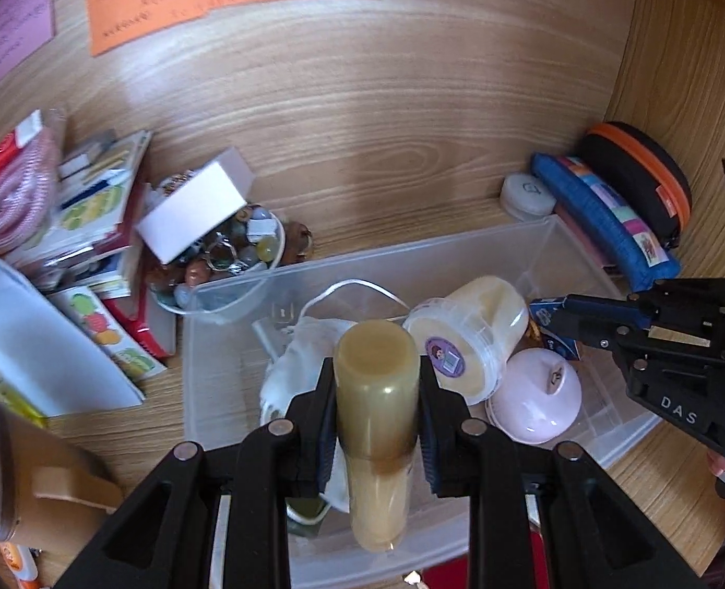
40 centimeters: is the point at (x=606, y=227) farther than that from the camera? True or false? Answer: false
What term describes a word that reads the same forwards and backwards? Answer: A palindrome
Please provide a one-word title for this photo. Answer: Gripping
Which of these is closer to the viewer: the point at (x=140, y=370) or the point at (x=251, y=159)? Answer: the point at (x=140, y=370)
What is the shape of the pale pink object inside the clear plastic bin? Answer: The pale pink object is round.
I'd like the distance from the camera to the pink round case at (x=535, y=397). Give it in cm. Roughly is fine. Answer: 16 centimeters
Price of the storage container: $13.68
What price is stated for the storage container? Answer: The stated price of the storage container is $13.68.
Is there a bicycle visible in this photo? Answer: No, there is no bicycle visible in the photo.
